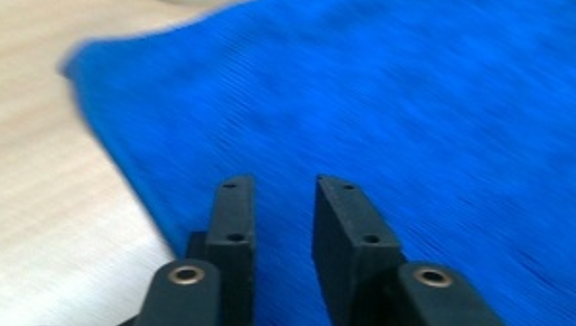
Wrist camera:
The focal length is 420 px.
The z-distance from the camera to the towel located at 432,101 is 20 centimeters.
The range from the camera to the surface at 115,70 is 17 centimeters.
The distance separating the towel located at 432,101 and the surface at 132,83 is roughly 13 centimeters.
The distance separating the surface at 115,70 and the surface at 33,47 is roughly 4 centimeters.
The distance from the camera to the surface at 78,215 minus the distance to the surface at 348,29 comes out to -9 centimeters.
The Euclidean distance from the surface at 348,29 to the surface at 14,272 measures 18 centimeters.
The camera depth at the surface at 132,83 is 16 centimeters.
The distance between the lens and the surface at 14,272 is 11 centimeters.
